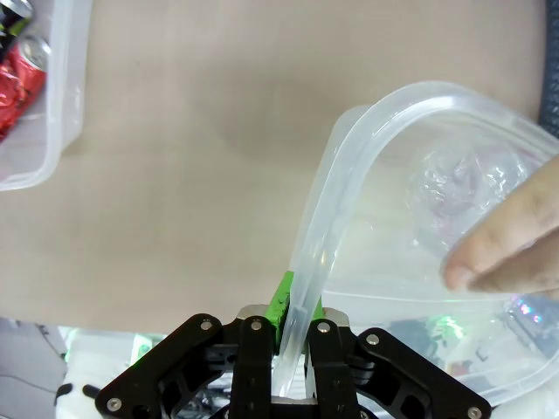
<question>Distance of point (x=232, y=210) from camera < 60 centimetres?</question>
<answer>Yes.</answer>
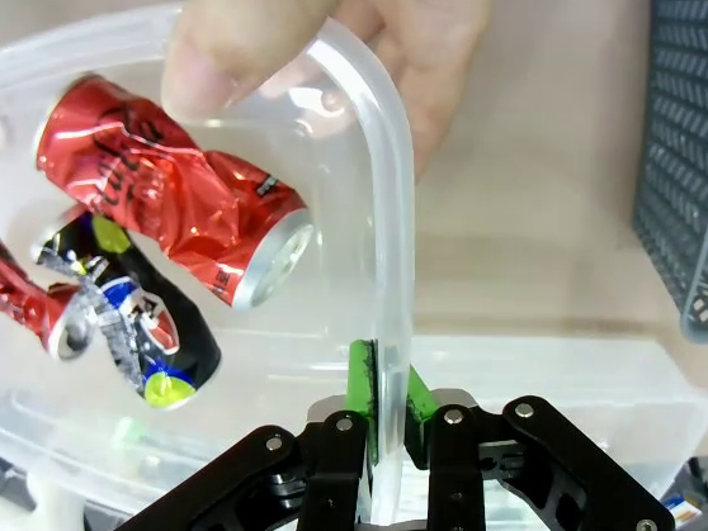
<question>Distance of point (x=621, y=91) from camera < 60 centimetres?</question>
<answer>Yes.</answer>
